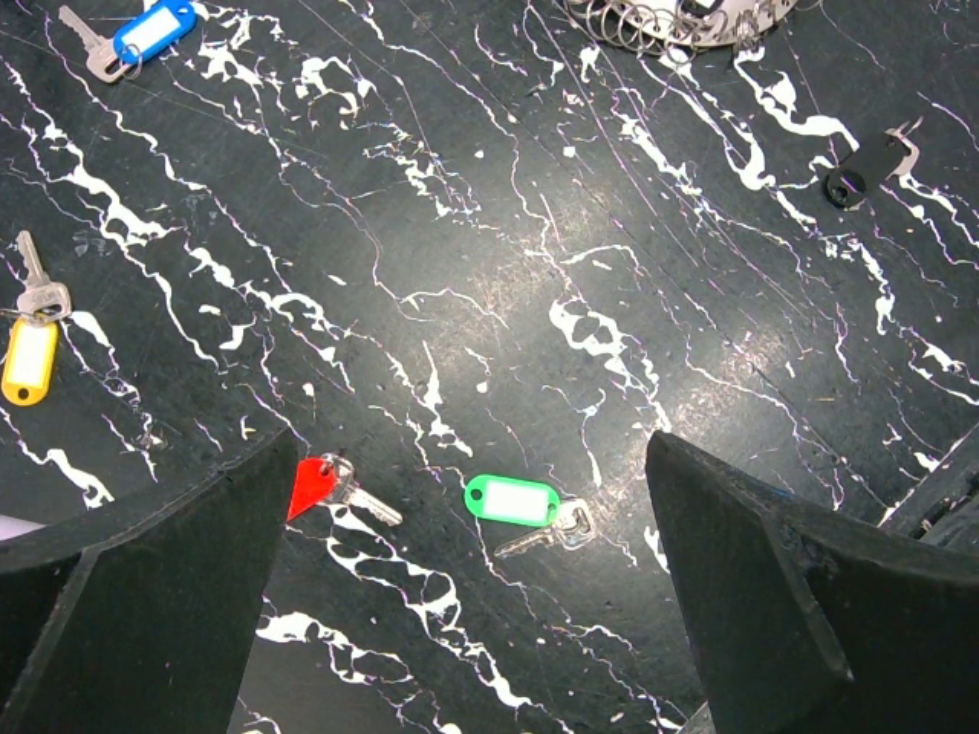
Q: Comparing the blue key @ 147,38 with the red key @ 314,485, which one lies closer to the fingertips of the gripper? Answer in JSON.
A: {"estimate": "red key"}
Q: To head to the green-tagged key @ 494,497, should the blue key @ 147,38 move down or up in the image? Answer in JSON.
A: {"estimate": "down"}
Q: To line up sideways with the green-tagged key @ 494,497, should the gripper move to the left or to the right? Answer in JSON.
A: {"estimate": "right"}
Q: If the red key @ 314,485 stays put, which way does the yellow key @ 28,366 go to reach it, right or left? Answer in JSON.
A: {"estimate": "right"}
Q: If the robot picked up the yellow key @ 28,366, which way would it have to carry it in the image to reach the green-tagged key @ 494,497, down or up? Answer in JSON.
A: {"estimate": "down"}
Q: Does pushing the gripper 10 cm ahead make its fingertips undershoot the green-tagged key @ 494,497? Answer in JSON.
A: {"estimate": false}
